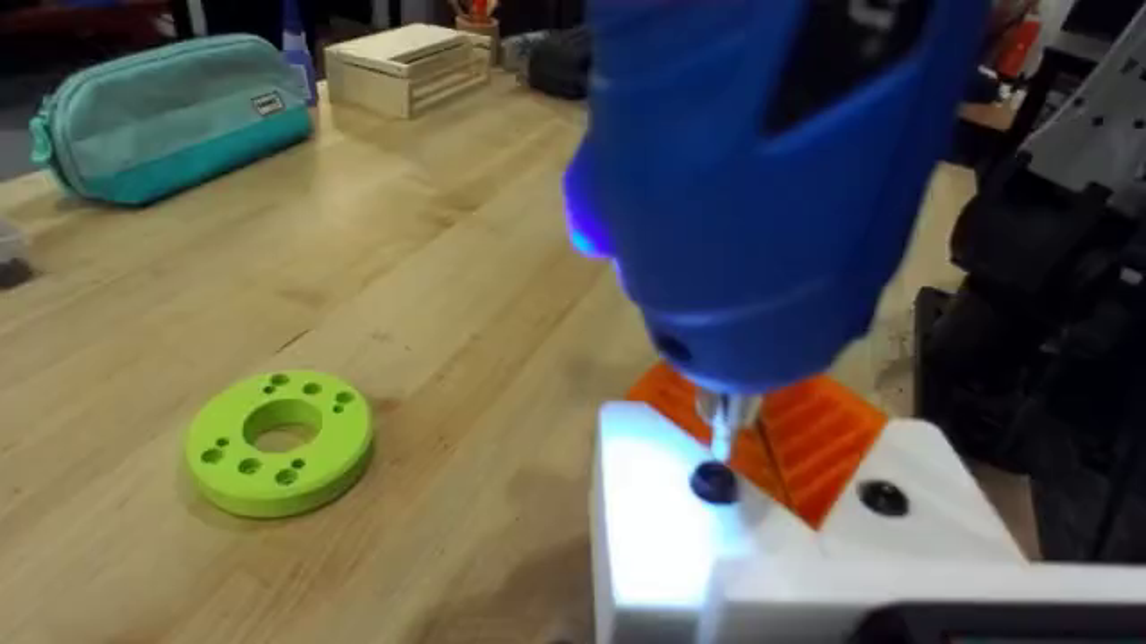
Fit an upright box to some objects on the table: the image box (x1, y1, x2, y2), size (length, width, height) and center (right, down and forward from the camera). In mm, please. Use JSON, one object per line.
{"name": "lime green plastic ring", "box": [184, 370, 372, 517], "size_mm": [86, 82, 21], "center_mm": [-150, 65, 338]}

